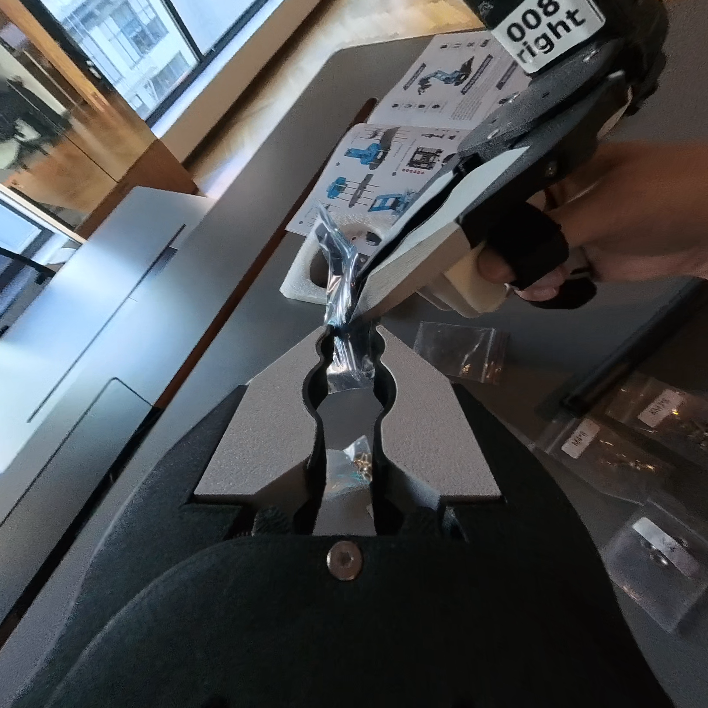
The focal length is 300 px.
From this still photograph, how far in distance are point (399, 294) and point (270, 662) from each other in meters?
0.12

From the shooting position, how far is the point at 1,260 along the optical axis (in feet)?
5.01

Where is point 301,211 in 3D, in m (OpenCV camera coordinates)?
(-0.070, -0.191, 0.398)

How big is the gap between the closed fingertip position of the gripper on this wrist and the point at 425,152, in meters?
0.31

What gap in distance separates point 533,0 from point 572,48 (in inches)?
1.10

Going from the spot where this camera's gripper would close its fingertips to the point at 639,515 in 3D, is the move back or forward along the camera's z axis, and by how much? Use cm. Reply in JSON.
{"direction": "forward", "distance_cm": 2.9}

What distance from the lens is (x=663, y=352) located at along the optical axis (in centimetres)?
21.1

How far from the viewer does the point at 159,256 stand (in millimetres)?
1200

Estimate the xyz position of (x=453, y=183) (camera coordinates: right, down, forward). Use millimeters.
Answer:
(51, -86, 150)

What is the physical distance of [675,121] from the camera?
28.1 cm

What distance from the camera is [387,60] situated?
49.0 cm

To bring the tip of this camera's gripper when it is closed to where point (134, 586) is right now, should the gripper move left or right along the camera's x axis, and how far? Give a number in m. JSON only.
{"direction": "left", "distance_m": 0.037}

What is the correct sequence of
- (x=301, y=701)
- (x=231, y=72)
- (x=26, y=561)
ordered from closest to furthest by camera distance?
(x=301, y=701), (x=26, y=561), (x=231, y=72)

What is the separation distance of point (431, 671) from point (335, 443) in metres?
0.22

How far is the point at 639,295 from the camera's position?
0.23m

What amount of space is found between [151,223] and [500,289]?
162.6 centimetres

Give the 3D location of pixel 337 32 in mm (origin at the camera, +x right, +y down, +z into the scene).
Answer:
(-167, -3337, 3084)

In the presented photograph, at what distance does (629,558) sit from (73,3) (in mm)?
3989

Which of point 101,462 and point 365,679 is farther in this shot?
point 101,462

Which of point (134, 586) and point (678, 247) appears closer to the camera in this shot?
point (134, 586)

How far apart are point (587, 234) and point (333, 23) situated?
4691 millimetres

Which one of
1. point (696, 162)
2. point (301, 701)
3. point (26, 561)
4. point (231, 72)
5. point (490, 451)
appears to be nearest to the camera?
point (301, 701)

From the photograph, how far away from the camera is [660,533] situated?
175 millimetres

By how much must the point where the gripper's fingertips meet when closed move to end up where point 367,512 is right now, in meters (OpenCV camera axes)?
(0.011, 0.136, 0.076)

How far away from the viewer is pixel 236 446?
7.5 centimetres

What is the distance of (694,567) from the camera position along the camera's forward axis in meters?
0.17

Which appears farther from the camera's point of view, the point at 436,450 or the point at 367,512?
the point at 367,512
